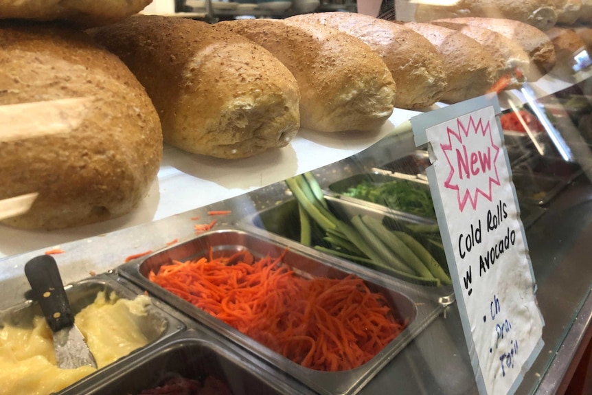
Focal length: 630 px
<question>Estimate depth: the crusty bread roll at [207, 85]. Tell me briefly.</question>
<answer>The depth is 42.7 cm.</answer>
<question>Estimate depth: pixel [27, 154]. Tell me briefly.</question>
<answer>The depth is 34.3 cm.</answer>
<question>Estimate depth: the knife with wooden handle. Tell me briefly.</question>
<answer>The depth is 59.7 cm.</answer>
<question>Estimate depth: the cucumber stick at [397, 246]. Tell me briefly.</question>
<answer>The depth is 74.1 cm.</answer>
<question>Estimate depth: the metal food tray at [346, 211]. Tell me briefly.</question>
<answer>The depth is 85.4 cm.</answer>
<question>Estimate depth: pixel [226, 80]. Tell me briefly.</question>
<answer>The depth is 42.6 cm.</answer>
